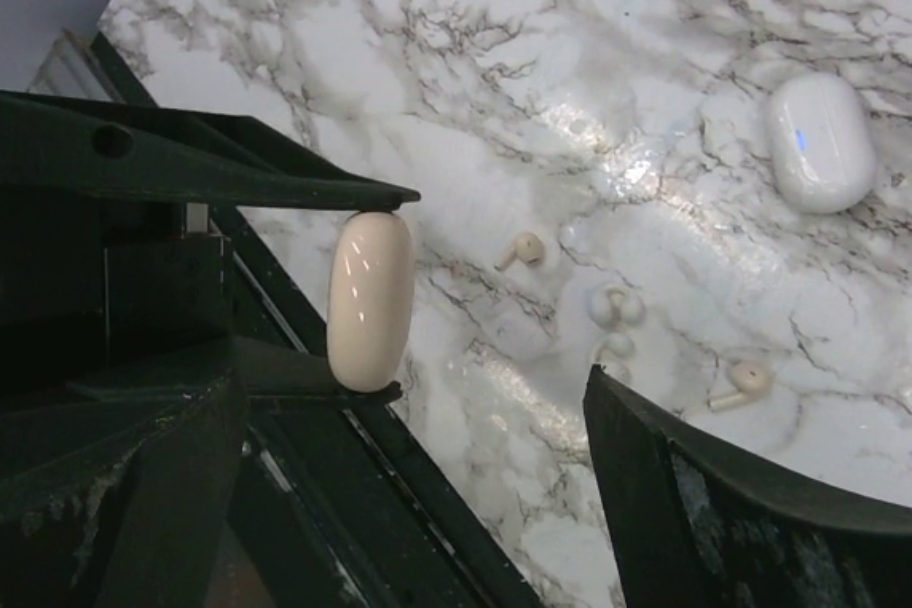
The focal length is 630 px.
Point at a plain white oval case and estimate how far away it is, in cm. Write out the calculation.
Location: (815, 117)
Opposite edges: (803, 75), (836, 211)
Apparent size = √((836 - 803)² + (211 - 75)²) = 140 px
True size ≈ 6.7 cm
Distance from the camera = focal length × true size / apparent size = 630 × 6.7 / 140 = 30.1 cm
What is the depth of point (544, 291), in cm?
36.2
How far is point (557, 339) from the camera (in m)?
0.356
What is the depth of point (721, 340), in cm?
31.5
